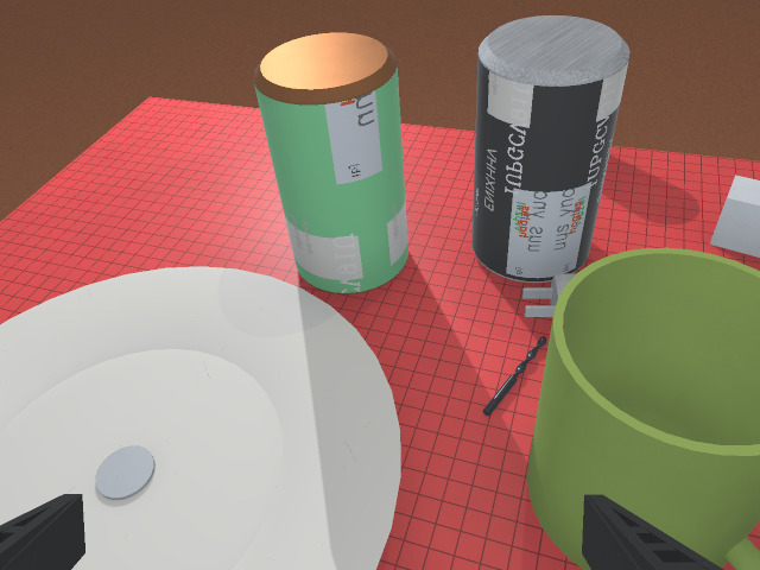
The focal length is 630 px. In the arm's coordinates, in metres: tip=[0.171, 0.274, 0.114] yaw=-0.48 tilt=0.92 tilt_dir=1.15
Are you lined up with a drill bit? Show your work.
Drill bit: at (513, 378)
Where the gripper would land, going straight down: below the image
Error right in the image ≈ 0.064 m
Error up in the image ≈ 0.119 m
Image right, in the arm's axes = (cos(yaw), sin(yaw)) = (cos(-0.48), sin(-0.48)) = (0.887, -0.462)
Image up, in the arm's axes = (-sin(yaw), cos(yaw)) = (0.462, 0.887)
Move = error right · image right + error up · image up = 0.064 · (0.887, -0.462) + 0.119 · (0.462, 0.887) = (0.112, 0.076) m
Goal = tip + move = (0.171, 0.274) + (0.112, 0.076) = (0.283, 0.350) m
Distance to move = √(0.112² + 0.076²) = 0.135 m
Lined up (within 0.02 m)? 0.135 ≥ 0.02, so no
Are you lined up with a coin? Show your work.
Coin: at (125, 473)
Where the gripper would land, going straight down: below the image
Error right in the image ≈ -0.109 m
Error up in the image ≈ 0.076 m
Image right, in the arm's axes = (cos(yaw), sin(yaw)) = (cos(-0.48), sin(-0.48)) = (0.887, -0.462)
Image up, in the arm's axes = (-sin(yaw), cos(yaw)) = (0.462, 0.887)
Move = error right · image right + error up · image up = -0.109 · (0.887, -0.462) + 0.076 · (0.462, 0.887) = (-0.062, 0.118) m
Goal = tip + move = (0.171, 0.274) + (-0.062, 0.118) = (0.109, 0.392) m
Distance to move = √((-0.062)² + 0.118²) = 0.133 m
Lined up (within 0.02 m)? 0.133 ≥ 0.02, so no
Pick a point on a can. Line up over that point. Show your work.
Can: at (337, 157)
Where the gripper would land, going straight down: below the image
Error right in the image ≈ -0.011 m
Error up in the image ≈ 0.181 m
Image right, in the arm's axes = (cos(yaw), sin(yaw)) = (cos(-0.48), sin(-0.48)) = (0.887, -0.462)
Image up, in the arm's axes = (-sin(yaw), cos(yaw)) = (0.462, 0.887)
Move = error right · image right + error up · image up = -0.011 · (0.887, -0.462) + 0.181 · (0.462, 0.887) = (0.074, 0.166) m
Goal = tip + move = (0.171, 0.274) + (0.074, 0.166) = (0.245, 0.440) m
Distance to move = √(0.074² + 0.166²) = 0.182 m
Lined up before the move (within 0.02 m)? 0.182 ≥ 0.02, so no
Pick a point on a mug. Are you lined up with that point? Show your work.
Mug: at (669, 378)
Where the gripper would land, going straight down: below the image
Error right in the image ≈ 0.122 m
Error up in the image ≈ 0.096 m
Image right, in the arm's axes = (cos(yaw), sin(yaw)) = (cos(-0.48), sin(-0.48)) = (0.887, -0.462)
Image up, in the arm's axes = (-sin(yaw), cos(yaw)) = (0.462, 0.887)
Move = error right · image right + error up · image up = 0.122 · (0.887, -0.462) + 0.096 · (0.462, 0.887) = (0.153, 0.029) m
Goal = tip + move = (0.171, 0.274) + (0.153, 0.029) = (0.324, 0.303) m
Distance to move = √(0.153² + 0.029²) = 0.156 m
Lined up (within 0.02 m)? 0.156 ≥ 0.02, so no
